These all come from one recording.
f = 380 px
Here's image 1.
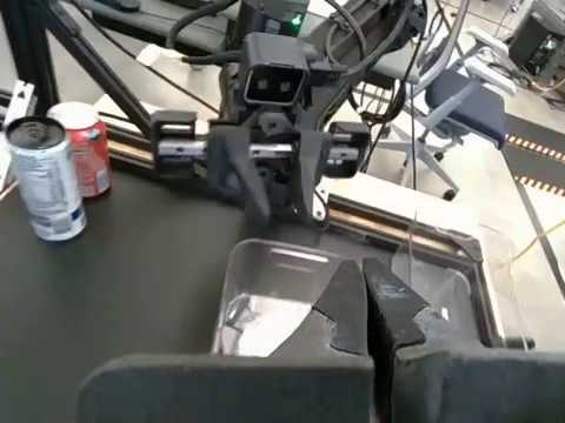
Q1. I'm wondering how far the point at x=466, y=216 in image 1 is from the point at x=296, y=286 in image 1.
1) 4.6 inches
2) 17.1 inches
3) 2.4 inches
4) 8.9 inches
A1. 2

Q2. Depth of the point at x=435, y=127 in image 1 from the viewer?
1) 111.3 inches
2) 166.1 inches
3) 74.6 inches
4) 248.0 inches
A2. 3

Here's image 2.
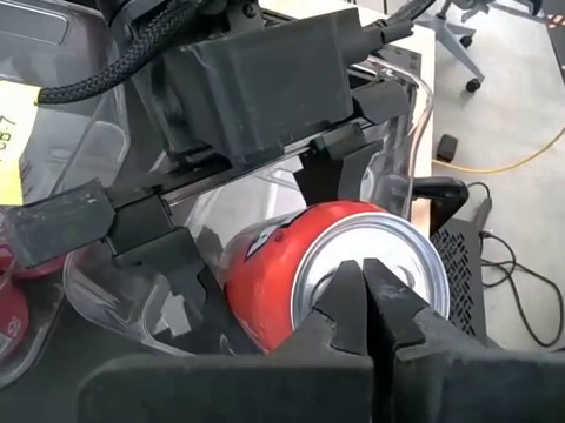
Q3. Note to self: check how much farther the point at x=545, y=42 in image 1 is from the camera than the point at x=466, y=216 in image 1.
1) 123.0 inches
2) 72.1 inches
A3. 1

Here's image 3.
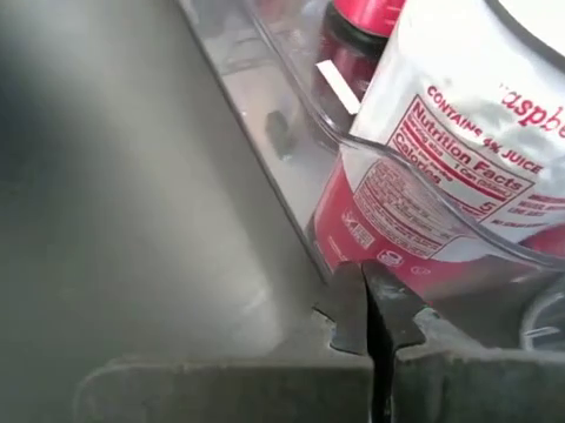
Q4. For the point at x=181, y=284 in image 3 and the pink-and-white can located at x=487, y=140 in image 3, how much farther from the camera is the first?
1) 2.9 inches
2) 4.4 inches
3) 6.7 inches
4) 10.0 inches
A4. 1

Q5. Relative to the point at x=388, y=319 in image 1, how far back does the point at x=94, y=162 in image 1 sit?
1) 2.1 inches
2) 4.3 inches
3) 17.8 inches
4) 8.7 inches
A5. 3

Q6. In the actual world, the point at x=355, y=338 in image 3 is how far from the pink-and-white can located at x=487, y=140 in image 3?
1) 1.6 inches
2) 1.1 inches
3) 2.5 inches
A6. 3

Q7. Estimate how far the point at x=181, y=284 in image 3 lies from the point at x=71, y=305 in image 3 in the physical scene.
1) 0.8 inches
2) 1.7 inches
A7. 2

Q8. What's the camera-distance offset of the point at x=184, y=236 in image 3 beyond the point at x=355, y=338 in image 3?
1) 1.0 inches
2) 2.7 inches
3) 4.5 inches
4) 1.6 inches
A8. 3

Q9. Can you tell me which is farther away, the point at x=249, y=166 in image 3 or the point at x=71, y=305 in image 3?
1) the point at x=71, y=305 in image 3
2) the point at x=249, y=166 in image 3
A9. 2

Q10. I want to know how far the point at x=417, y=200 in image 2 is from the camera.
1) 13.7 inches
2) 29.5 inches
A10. 1

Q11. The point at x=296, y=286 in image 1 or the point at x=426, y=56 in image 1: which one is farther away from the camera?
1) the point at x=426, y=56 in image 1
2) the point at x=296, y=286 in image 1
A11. 1

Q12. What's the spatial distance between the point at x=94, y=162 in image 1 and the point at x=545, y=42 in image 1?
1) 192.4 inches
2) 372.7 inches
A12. 1

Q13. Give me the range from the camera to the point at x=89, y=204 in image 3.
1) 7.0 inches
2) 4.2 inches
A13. 1

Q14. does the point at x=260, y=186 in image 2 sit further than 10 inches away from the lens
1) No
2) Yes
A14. 2

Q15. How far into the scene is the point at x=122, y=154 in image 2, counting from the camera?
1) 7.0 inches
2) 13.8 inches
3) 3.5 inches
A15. 2

